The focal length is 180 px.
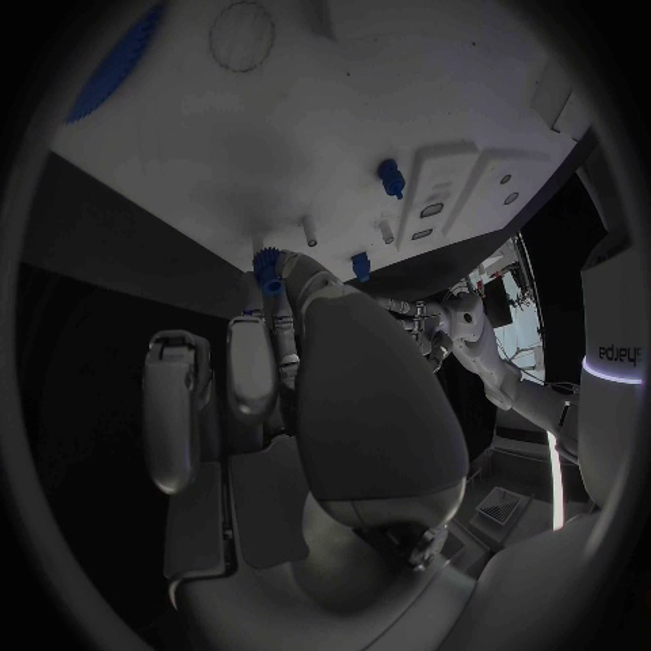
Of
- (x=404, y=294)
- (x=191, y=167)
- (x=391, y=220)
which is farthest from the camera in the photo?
(x=404, y=294)

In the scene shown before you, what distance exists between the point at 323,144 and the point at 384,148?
0.127 feet

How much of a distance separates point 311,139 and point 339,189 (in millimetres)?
40

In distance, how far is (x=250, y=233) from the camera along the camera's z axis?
0.123m

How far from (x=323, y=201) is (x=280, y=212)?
31 mm

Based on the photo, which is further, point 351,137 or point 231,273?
point 231,273

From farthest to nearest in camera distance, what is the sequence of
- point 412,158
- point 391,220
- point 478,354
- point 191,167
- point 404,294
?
point 404,294 > point 478,354 > point 391,220 > point 412,158 > point 191,167

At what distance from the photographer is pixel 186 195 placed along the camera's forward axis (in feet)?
0.246

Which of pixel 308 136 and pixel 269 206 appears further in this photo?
pixel 269 206

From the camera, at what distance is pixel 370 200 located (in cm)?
12.6

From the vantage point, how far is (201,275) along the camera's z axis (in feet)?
0.468

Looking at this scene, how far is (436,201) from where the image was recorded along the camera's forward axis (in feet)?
0.415

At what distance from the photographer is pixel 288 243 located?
0.486ft

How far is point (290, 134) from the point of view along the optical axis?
7.0cm

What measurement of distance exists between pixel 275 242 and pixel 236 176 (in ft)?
0.206

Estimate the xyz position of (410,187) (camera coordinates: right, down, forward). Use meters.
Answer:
(0.069, -0.085, 0.116)

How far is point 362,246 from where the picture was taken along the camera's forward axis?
18.7cm

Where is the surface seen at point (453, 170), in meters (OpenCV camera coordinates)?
(0.101, -0.094, 0.097)

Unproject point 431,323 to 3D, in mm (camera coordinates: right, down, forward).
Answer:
(209, -2, 306)

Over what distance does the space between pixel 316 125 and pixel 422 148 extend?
0.072 metres

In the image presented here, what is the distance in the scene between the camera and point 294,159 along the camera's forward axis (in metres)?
0.083

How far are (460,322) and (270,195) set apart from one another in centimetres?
35.7

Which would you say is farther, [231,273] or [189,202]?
[231,273]
